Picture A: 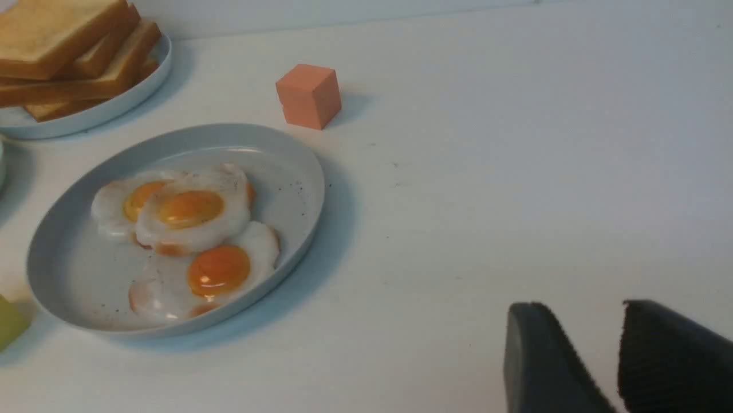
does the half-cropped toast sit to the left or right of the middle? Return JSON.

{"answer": "left"}

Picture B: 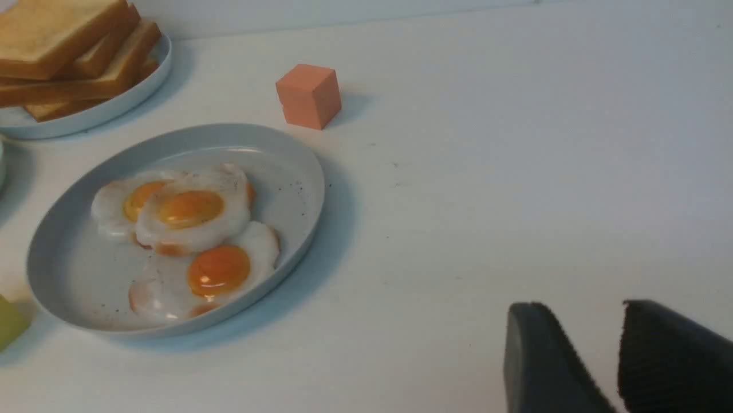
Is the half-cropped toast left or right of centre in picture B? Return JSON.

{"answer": "left"}

